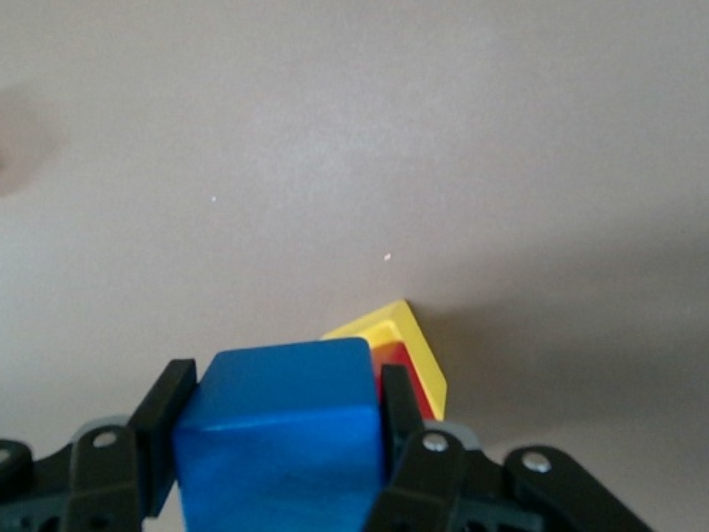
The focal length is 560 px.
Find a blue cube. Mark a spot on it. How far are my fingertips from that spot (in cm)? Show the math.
Where the fingertips would meet: pixel (291, 392), depth ≈ 16.4 cm
Blue cube: pixel (278, 431), depth ≈ 12.4 cm
Ahead = object depth − fingertip depth = 12.4 − 16.4 = -4.0 cm
Right of the fingertips ≈ 0.0 cm
Down from the fingertips ≈ -0.6 cm
Total distance = √(ahead² + right² + down²) = √((-4.0)² + 0.0² + (-0.6)²) = 4.0 cm
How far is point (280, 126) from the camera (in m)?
0.302
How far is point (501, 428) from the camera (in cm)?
27.4
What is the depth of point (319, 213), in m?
0.297
